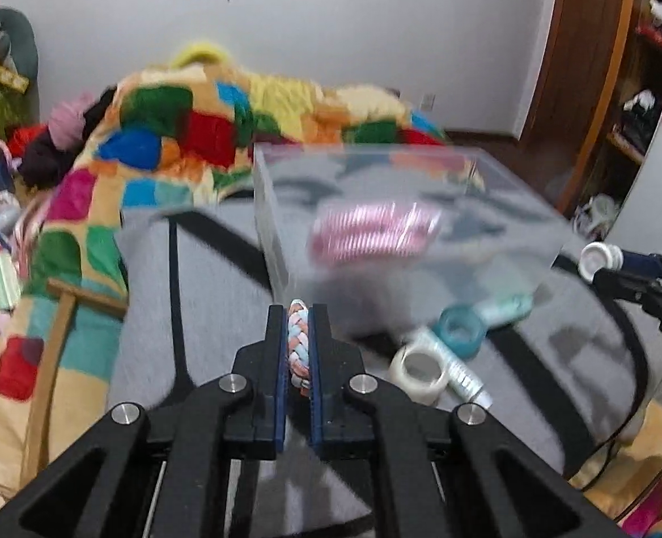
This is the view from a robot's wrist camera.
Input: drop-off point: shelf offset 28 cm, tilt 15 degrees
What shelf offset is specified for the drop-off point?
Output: The specified shelf offset is 28 cm.
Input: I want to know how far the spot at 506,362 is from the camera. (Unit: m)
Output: 0.237 metres
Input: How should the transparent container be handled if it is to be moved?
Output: It should be held by its rigid sides and kept level so that the contents do not slide about.
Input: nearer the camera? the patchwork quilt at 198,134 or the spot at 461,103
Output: the patchwork quilt at 198,134
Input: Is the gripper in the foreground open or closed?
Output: The gripper is closed around a small braided item.
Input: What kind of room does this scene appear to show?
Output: A bedroom.
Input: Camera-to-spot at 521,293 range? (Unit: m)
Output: 0.288 metres
